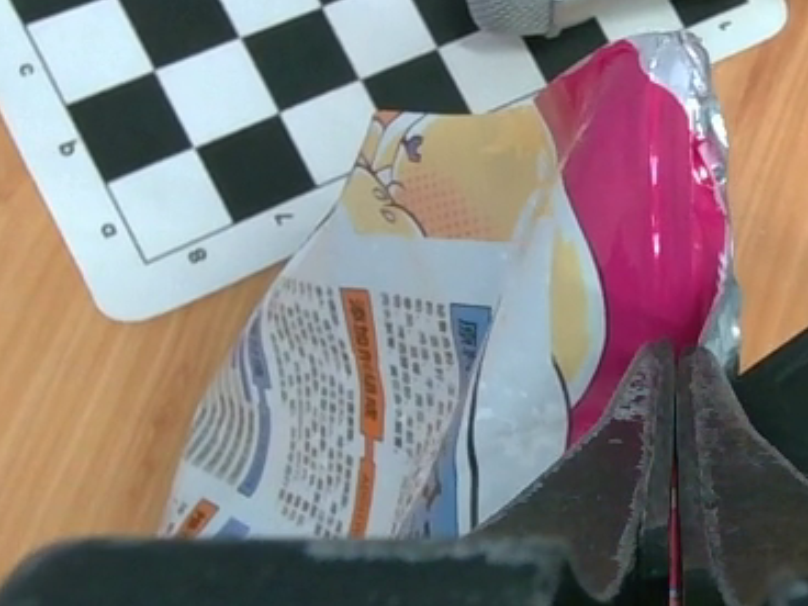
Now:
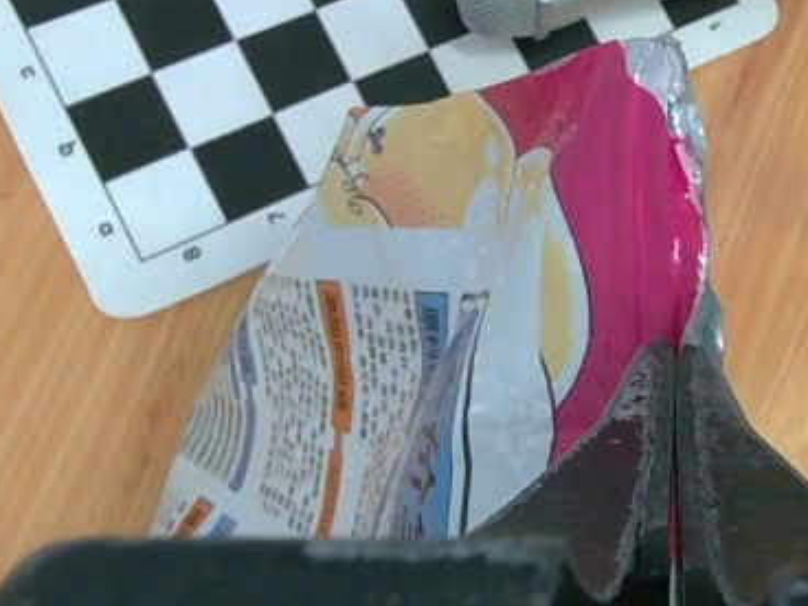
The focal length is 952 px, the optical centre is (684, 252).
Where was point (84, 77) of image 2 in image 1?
[85, 75]
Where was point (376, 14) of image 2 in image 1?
[384, 11]
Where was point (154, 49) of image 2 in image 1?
[157, 46]
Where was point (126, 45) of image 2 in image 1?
[128, 41]
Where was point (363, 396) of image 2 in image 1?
[395, 405]
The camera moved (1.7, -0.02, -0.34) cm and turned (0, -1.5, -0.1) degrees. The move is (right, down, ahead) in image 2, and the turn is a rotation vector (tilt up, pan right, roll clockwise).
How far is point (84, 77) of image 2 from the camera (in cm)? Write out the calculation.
Same point in image 1: (85, 75)
Lens distortion: small
Without the rotation = (85, 75) rotated by (0, 1.5, 0.1) degrees = (120, 77)
Parallax in x = 120 - 84 = 36 px
Pixels from centre = 120 - 684 = -564 px
Depth = (focal length * move right - pixels from centre * move ahead) / parallax = (952 * 1.7 - (-564) * (-0.34)) / 36 = (1618.4 - 191.76) / 36 = 1426.64 / 36 = 39.6 cm
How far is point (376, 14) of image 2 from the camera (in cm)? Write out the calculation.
Same point in image 1: (384, 11)
Lens distortion: small
Without the rotation = (384, 11) rotated by (0, 1.5, 0.1) degrees = (412, 12)
Parallax in x = 412 - 376 = 36 px
Pixels from centre = 412 - 684 = -272 px
Depth = (focal length * move right - pixels from centre * move ahead) / parallax = (952 * 1.7 - (-272) * (-0.34)) / 36 = (1618.4 - 92.48) / 36 = 1525.92 / 36 = 42.4 cm
